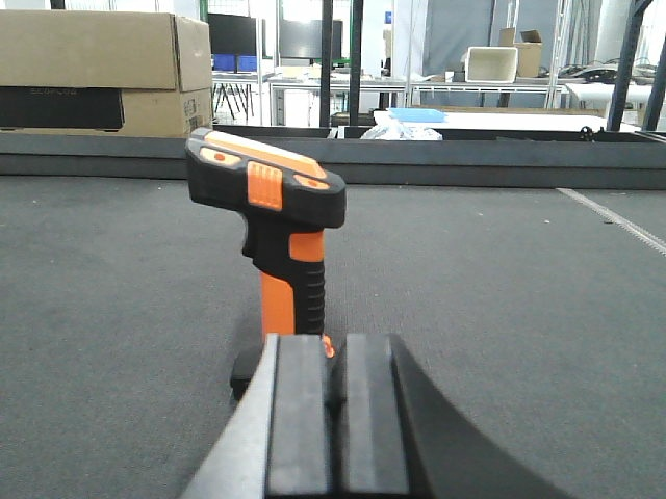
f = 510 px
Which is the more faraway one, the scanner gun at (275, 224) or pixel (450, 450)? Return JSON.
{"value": "scanner gun at (275, 224)"}
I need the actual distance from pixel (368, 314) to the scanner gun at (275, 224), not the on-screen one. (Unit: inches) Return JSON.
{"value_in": 8}
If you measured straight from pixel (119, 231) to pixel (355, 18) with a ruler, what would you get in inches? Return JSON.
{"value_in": 57}
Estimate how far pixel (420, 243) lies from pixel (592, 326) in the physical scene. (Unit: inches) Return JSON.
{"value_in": 10}
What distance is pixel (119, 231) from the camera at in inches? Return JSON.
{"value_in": 28}
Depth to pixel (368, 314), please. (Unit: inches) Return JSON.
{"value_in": 19}
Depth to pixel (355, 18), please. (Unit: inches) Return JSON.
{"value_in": 74}
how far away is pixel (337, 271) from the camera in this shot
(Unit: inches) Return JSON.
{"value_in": 23}
